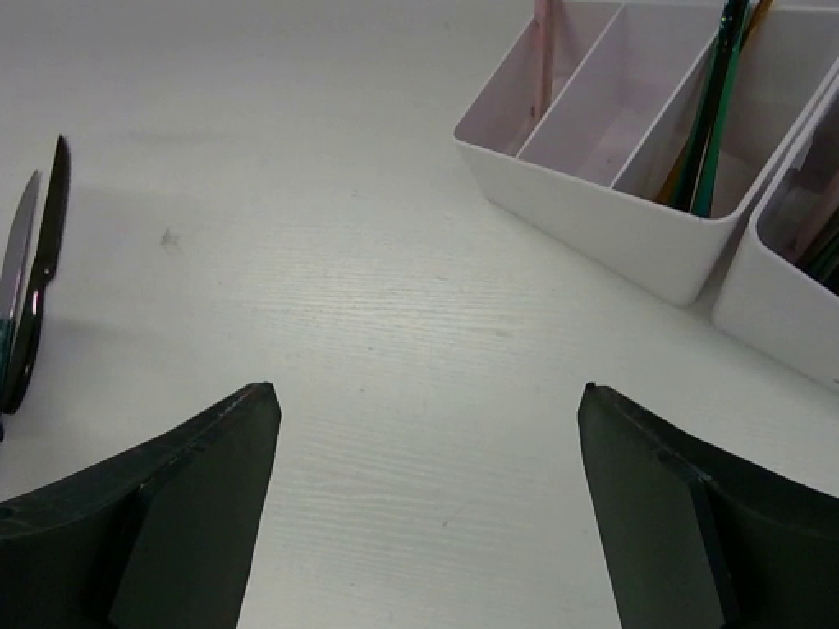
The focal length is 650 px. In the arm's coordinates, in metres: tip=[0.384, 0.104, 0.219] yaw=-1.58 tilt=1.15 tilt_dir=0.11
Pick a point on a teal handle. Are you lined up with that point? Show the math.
Teal handle: at (0, 334)
Spot straight below the gripper: (535, 452)
Gap right in the image ≈ -0.382 m
Gap up in the image ≈ 0.087 m
Image right, in the arm's axes = (cos(yaw), sin(yaw)) = (cos(-1.58), sin(-1.58)) = (-0.009, -1.000)
Image up, in the arm's axes = (-sin(yaw), cos(yaw)) = (1.000, -0.009)
Move = gap right * image right + gap up * image up = -0.382 * (-0.009, -1.000) + 0.087 * (1.000, -0.009) = (0.090, 0.381) m
Target = tip + move = (0.384, 0.104) + (0.090, 0.381) = (0.474, 0.485) m
Distance to move = sqrt(0.090^2 + 0.381^2) = 0.391 m
Lined up (within 0.02 m)? 0.391 >= 0.02, so no
